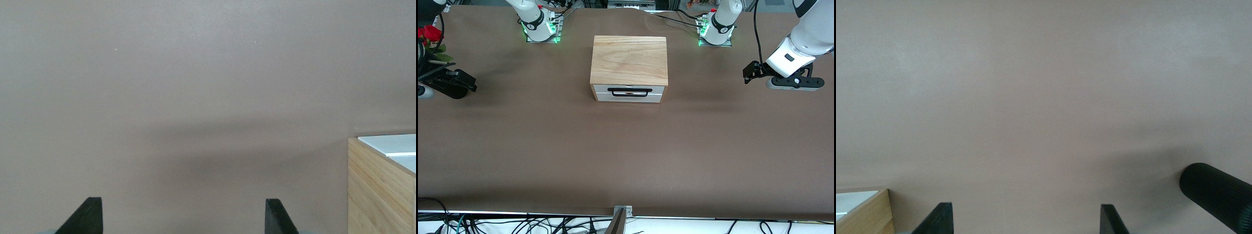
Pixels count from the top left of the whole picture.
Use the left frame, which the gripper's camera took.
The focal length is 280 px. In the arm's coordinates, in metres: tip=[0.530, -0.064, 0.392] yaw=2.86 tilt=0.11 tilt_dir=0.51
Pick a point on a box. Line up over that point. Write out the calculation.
Box: at (383, 196)
Spot straight below the gripper: (213, 96)
Error right in the picture ~ 0.274 m
Error up in the picture ~ -0.142 m
Picture right, in the arm's axes = (cos(yaw), sin(yaw)) = (cos(2.86), sin(2.86)) = (-0.961, 0.278)
Picture up, in the arm's axes = (-sin(yaw), cos(yaw)) = (-0.278, -0.961)
Move = error right * picture right + error up * picture up = 0.274 * (-0.961, 0.278) + (-0.142) * (-0.278, -0.961) = (-0.224, 0.213) m
Target = tip + move = (0.530, -0.064) + (-0.224, 0.213) = (0.306, 0.149) m
Distance to move = sqrt((-0.224)**2 + 0.213**2) = 0.309 m
Lined up to begin with (within 0.02 m)? 0.309 >= 0.02, so no
